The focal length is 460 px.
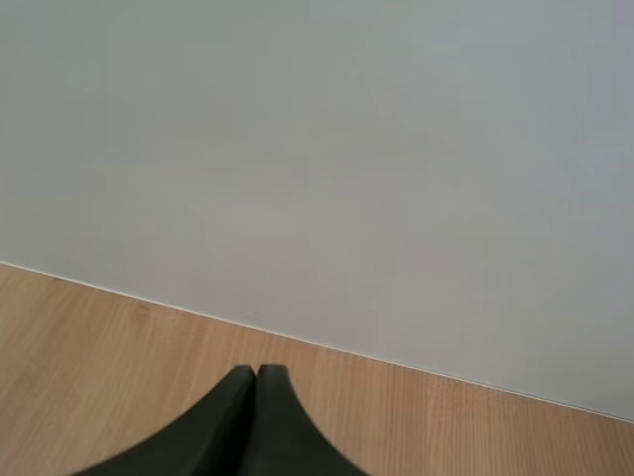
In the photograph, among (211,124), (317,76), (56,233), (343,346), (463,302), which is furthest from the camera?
(343,346)

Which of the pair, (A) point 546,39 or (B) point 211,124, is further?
(B) point 211,124

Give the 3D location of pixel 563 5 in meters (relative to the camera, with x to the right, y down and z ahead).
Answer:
(0.084, -0.079, 0.159)

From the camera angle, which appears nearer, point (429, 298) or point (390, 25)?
point (390, 25)

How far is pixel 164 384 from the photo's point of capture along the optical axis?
298 millimetres

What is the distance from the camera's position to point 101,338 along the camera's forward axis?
1.024 ft

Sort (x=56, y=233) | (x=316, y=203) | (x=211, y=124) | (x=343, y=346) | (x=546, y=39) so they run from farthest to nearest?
(x=343, y=346) → (x=56, y=233) → (x=316, y=203) → (x=211, y=124) → (x=546, y=39)

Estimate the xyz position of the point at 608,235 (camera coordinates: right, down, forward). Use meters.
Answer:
(0.143, -0.001, 0.225)

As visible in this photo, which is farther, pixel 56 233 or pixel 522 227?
pixel 56 233

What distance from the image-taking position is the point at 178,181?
248 mm

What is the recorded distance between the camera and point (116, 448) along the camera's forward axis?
0.266 meters

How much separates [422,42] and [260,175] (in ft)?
0.328

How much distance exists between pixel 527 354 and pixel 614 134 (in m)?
0.169

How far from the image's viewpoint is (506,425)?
0.322 meters

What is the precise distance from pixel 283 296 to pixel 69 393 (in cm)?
14.9

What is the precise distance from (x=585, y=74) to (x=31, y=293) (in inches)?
14.04

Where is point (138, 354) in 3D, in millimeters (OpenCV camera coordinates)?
(-122, 80, 309)

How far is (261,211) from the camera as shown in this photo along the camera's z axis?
255mm

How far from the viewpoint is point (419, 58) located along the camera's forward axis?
181 millimetres

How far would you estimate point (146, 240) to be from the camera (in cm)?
29.0

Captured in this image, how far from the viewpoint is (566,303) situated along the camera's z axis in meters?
0.264

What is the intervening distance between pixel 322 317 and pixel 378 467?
0.102 meters

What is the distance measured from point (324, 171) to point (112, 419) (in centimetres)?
20.1
